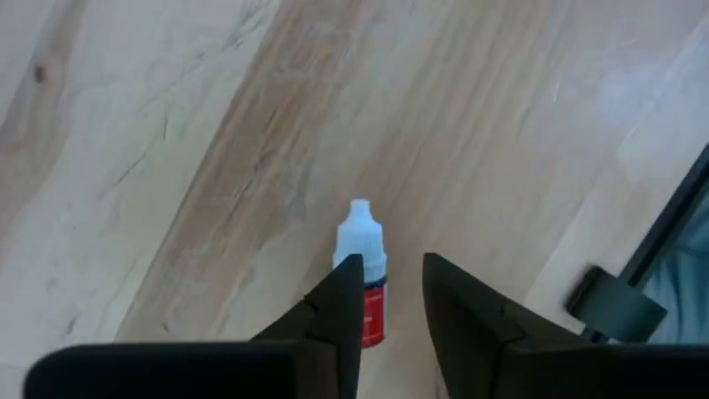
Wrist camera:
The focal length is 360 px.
1. Depth to the spot at pixel (633, 155), please. Reply in plain English.
Somewhere near 0.155 m.
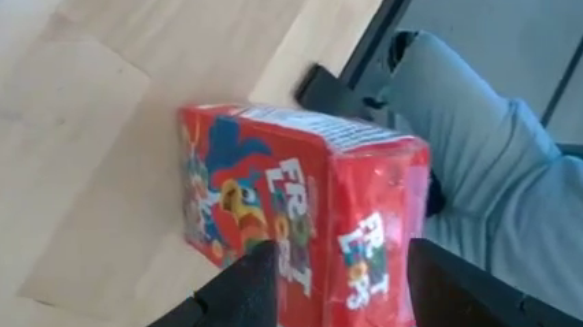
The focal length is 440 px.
2. Depth to the spot at pixel (188, 199), please. Reply in plain English.
Somewhere near 0.227 m.
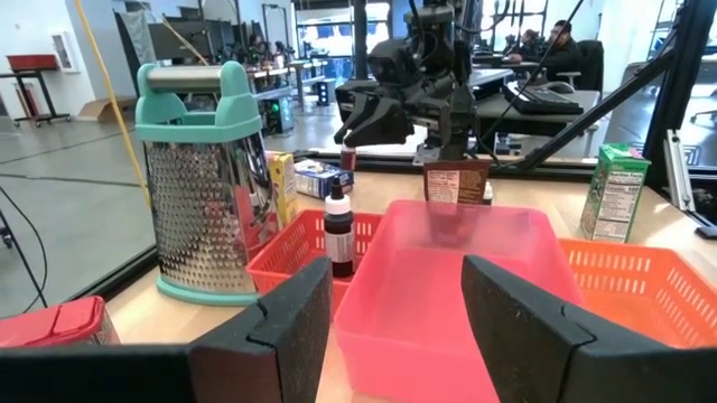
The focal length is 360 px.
3. Depth to the spot at pixel (22, 96), please. Reply in plain English.
Somewhere near 4.713 m.
